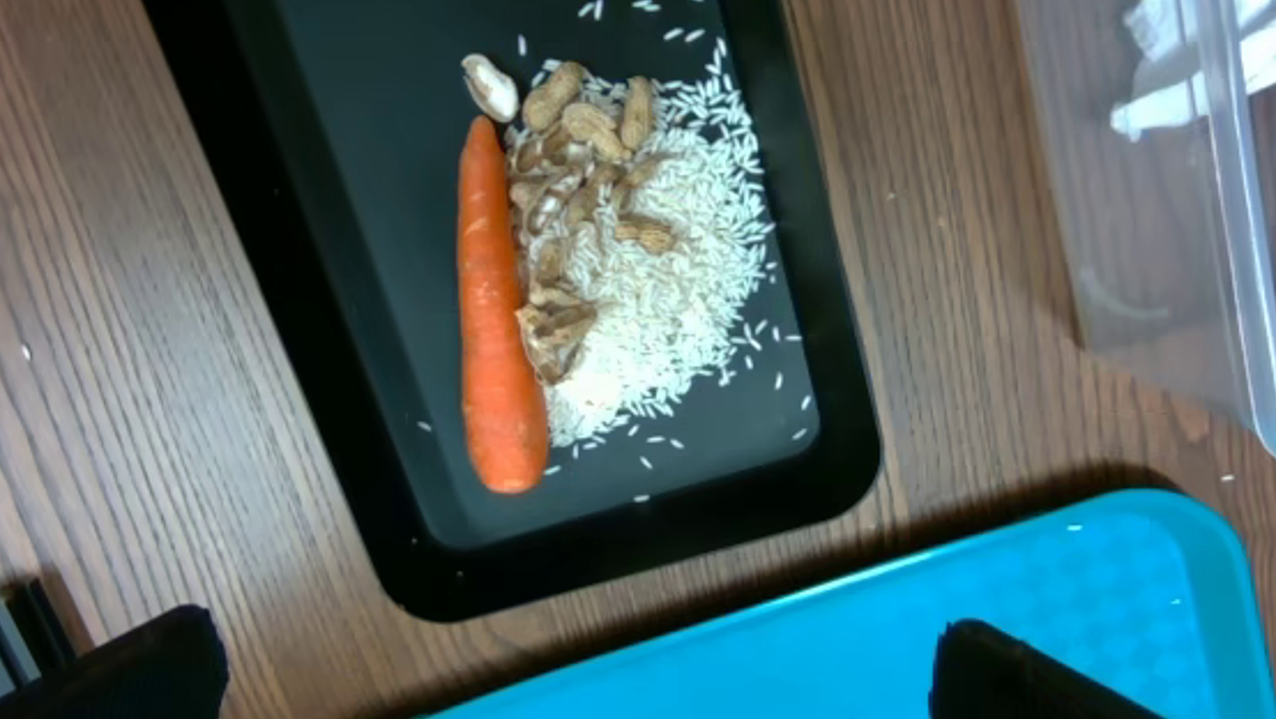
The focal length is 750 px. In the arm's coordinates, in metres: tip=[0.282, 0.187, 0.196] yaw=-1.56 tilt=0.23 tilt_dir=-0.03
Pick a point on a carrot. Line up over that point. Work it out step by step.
Carrot: at (503, 406)
Spot straight below the gripper: (575, 368)
Gap right in the image ~ -0.025 m
Gap up in the image ~ -0.013 m
Image right, in the arm's axes = (cos(yaw), sin(yaw)) = (cos(-1.56), sin(-1.56)) = (0.011, -1.000)
Image up, in the arm's axes = (-sin(yaw), cos(yaw)) = (1.000, 0.011)
Move = gap right * image right + gap up * image up = -0.025 * (0.011, -1.000) + (-0.013) * (1.000, 0.011) = (-0.013, 0.025) m
New position = tip + move = (0.282, 0.187) + (-0.013, 0.025) = (0.269, 0.212) m
Length of the move = sqrt((-0.013)**2 + 0.025**2) = 0.028 m
Lined up before the move (within 0.02 m)? 0.028 >= 0.02, so no
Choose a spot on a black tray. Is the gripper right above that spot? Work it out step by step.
Black tray: at (298, 107)
Spot straight below the gripper: (575, 368)
Gap right in the image ~ -0.101 m
Gap up in the image ~ 0.092 m
Image right, in the arm's axes = (cos(yaw), sin(yaw)) = (cos(-1.56), sin(-1.56)) = (0.011, -1.000)
Image up, in the arm's axes = (-sin(yaw), cos(yaw)) = (1.000, 0.011)
Move = gap right * image right + gap up * image up = -0.101 * (0.011, -1.000) + 0.092 * (1.000, 0.011) = (0.091, 0.102) m
New position = tip + move = (0.282, 0.187) + (0.091, 0.102) = (0.373, 0.289) m
Length of the move = sqrt(0.091**2 + 0.102**2) = 0.137 m
Lined up (within 0.02 m)? 0.137 >= 0.02, so no
